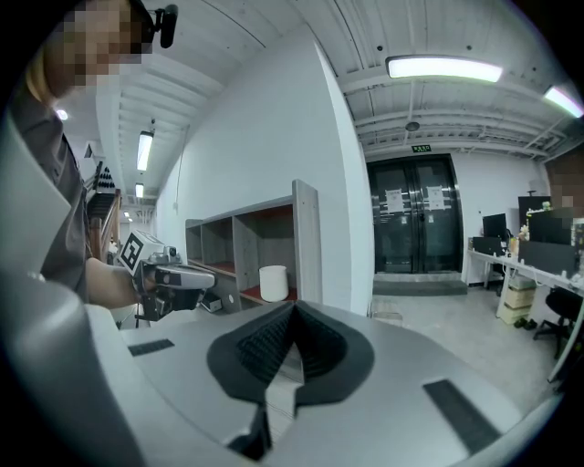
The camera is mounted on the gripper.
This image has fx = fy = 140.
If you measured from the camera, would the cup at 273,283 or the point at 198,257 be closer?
The cup at 273,283.
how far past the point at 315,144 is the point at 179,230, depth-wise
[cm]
Roughly 95.8 centimetres.
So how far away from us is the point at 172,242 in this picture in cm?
Roughly 168.5 centimetres.
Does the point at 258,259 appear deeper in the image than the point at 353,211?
Yes.
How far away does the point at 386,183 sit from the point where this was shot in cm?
Roughly 256.5 centimetres.
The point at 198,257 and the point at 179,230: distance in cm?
Roughly 94.4 centimetres.
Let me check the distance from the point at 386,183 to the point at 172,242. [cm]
Roughly 413.8 centimetres.
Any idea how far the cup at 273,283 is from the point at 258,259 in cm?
Roughly 17.0 centimetres.
